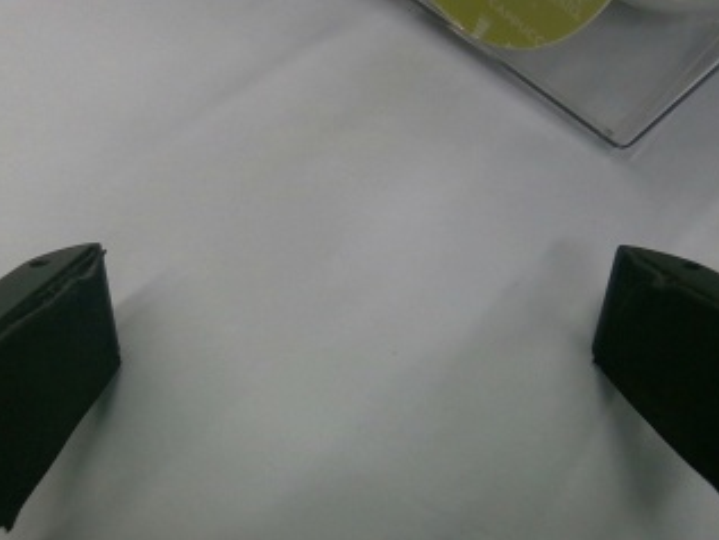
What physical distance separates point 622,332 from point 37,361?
0.289 ft

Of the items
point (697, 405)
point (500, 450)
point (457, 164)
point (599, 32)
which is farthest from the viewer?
point (599, 32)

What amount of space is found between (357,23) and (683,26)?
8.9 centimetres

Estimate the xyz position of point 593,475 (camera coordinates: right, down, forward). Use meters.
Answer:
(0.042, 0.037, 0.091)

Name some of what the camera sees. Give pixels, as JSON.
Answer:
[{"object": "yellow lid", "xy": [525, 17]}]

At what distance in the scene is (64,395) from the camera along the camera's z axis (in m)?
0.07

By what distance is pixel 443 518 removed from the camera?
8.6cm

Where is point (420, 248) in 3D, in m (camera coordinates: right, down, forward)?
(0.013, -0.005, 0.106)

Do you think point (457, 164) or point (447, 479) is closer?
point (447, 479)

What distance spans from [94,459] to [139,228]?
0.155 ft

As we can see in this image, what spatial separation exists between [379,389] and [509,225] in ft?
0.15

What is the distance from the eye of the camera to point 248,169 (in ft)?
0.36

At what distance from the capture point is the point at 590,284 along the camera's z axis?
0.11 m

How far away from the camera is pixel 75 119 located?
0.372 ft

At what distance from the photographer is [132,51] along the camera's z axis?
4.84 inches

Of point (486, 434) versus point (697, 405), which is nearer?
point (697, 405)

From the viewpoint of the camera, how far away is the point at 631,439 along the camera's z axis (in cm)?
9.4

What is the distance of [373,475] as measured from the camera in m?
0.09
